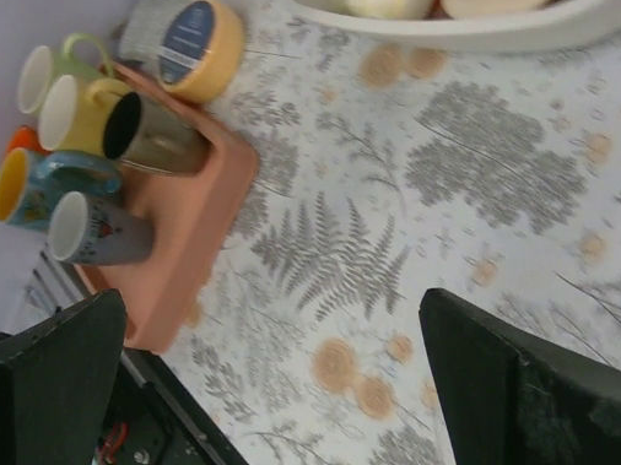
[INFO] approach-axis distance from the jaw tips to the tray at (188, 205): 28.3 centimetres.
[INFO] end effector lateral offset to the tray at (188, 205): Left 8.6 centimetres.
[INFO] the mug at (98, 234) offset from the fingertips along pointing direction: 23.4 centimetres.
